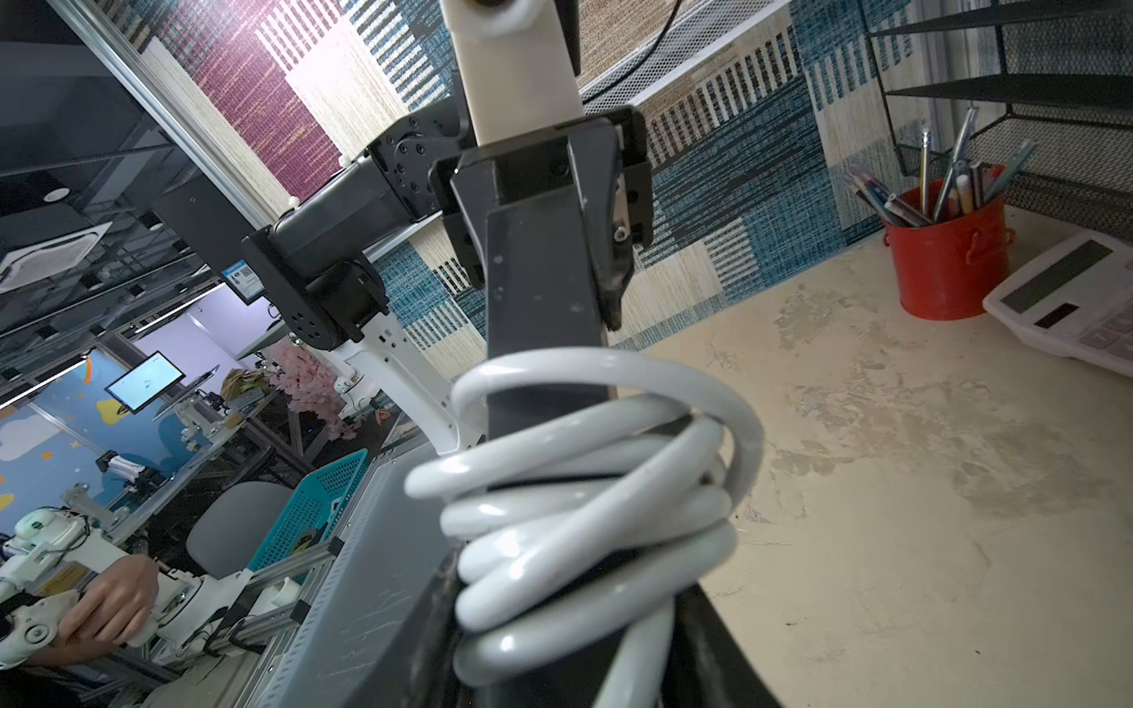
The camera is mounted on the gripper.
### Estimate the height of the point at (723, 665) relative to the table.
about 32.7 cm

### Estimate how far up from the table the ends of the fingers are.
about 31.6 cm

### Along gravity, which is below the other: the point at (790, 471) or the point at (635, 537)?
the point at (790, 471)

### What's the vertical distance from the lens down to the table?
about 39.4 cm

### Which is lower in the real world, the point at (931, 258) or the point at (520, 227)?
the point at (931, 258)

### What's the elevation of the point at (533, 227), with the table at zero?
about 37.1 cm

